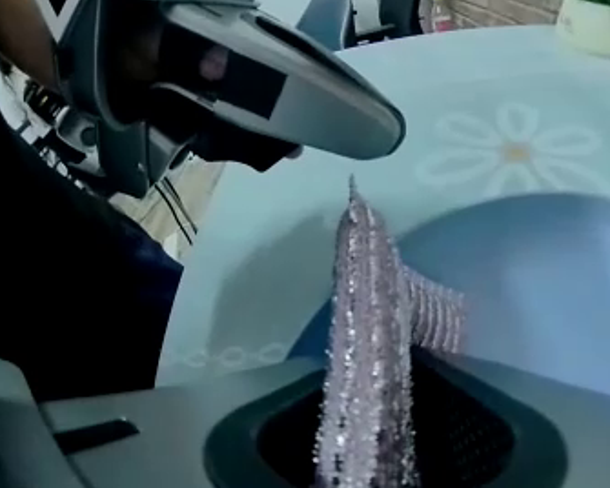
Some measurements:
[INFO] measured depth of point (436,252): 12.1 centimetres.
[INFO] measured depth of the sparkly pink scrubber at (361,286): 8.4 centimetres.
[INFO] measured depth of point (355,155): 10.9 centimetres.
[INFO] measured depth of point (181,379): 16.8 centimetres.
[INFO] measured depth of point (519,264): 11.2 centimetres.
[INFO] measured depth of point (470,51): 28.5 centimetres.
